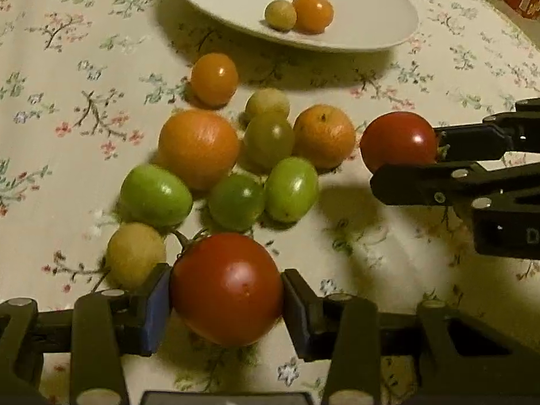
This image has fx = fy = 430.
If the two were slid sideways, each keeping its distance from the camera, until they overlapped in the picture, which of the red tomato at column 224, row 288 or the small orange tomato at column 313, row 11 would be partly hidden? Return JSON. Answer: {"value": "the small orange tomato"}
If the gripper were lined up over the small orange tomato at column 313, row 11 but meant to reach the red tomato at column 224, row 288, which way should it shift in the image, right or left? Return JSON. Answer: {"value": "left"}
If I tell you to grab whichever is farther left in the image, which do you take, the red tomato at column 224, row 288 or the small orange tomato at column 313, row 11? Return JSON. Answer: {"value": "the red tomato"}
